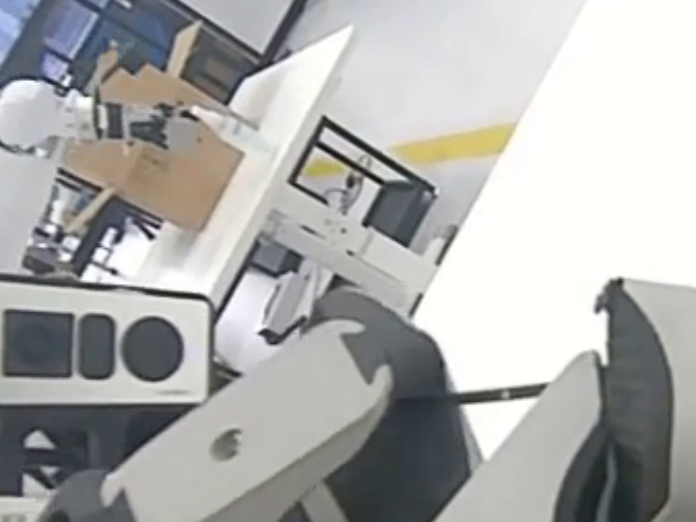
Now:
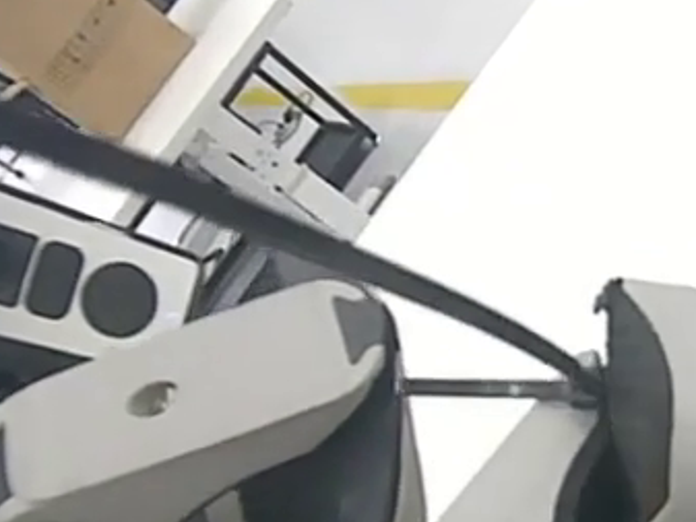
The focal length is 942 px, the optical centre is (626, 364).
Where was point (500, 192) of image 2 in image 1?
[548, 231]
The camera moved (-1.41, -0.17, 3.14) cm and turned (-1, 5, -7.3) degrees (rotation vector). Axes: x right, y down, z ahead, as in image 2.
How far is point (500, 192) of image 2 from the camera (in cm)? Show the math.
Match in image 1: (548, 231)
Lens distortion: small
Without the rotation = (548, 231) rotated by (1, -5, 7.3) degrees = (483, 199)
Shift in x = 483 − 500 = -17 px
Pixels from centre = 483 − 626 = -143 px
Depth = (focal length × move right − pixels from centre × move ahead) ÷ shift = (942 × (-1.41) − (-143) × 3.14) ÷ (-17) = (-1328.22 − (-449.02)) ÷ (-17) = -879.2 ÷ (-17) = 51.7 cm
